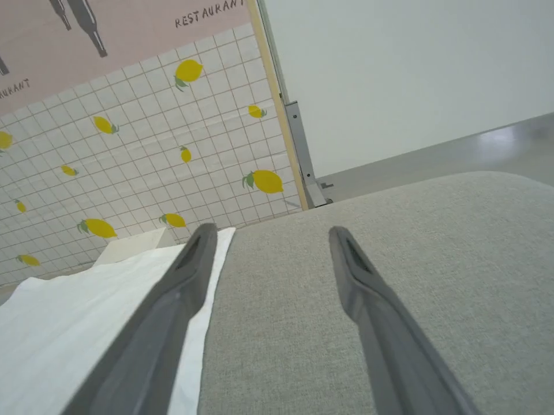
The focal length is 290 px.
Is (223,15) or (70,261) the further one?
(70,261)

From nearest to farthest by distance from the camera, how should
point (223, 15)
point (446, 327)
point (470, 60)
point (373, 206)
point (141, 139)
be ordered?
point (446, 327) → point (373, 206) → point (223, 15) → point (141, 139) → point (470, 60)

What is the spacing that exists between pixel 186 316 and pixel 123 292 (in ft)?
0.967

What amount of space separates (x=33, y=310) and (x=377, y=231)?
17.25 inches

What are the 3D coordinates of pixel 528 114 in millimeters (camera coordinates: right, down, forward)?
(882, -327, 1006)

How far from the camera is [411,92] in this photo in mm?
944

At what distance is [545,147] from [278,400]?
4.114 feet

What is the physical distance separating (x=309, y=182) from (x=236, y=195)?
30.6 centimetres

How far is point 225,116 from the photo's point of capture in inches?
29.92

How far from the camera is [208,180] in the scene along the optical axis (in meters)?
0.854

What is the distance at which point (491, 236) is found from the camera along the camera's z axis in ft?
0.928

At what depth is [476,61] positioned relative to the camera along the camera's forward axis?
907 mm

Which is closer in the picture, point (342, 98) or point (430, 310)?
point (430, 310)

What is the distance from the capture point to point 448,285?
24.4cm

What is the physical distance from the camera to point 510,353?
0.630 feet

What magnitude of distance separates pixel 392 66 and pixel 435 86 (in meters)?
0.166

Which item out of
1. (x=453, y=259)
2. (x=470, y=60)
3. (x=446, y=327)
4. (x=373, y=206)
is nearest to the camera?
(x=446, y=327)

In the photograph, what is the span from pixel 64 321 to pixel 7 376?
0.068m

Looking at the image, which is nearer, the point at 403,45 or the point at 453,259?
the point at 453,259

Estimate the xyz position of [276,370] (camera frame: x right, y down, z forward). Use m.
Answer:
(-0.001, 0.113, 0.196)

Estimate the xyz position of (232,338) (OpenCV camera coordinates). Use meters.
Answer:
(-0.036, 0.107, 0.229)

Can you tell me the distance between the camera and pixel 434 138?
1.029 m

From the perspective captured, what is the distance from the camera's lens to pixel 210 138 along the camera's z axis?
0.788 meters
